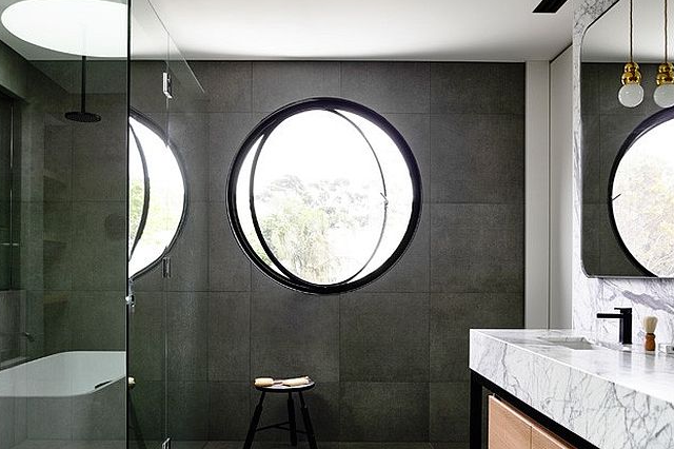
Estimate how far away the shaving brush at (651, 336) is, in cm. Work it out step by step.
Edge pixels: (651, 315), (649, 352)
Real size parallel to the image plane ≈ 14.1 cm
Apparent size = √((651 - 649)² + (352 - 315)²) = 37 px
Focal length ≈ 760 px
Depth = focal length · real size / apparent size = 760 · 14.1 / 37 = 289.6 cm
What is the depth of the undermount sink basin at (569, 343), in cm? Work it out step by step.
Edge pixels: (546, 342), (593, 343)
Real size parallel to the image plane ≈ 20.8 cm
Apparent size = √((593 - 546)² + (343 - 342)²) = 47 px
Depth = focal length · real size / apparent size = 760 · 20.8 / 47 = 336.3 cm
